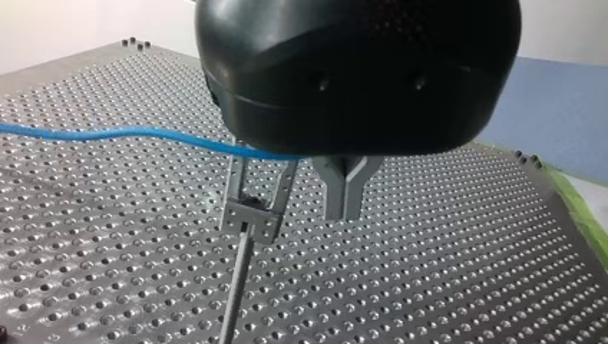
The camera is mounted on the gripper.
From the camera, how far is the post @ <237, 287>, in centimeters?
25.4 cm
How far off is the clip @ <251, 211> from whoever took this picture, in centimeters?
22.1 cm
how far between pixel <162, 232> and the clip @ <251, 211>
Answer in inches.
7.4 in
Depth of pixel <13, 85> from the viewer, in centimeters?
55.6 cm
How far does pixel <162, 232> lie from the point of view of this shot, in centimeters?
37.9 cm
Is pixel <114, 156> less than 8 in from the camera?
nope
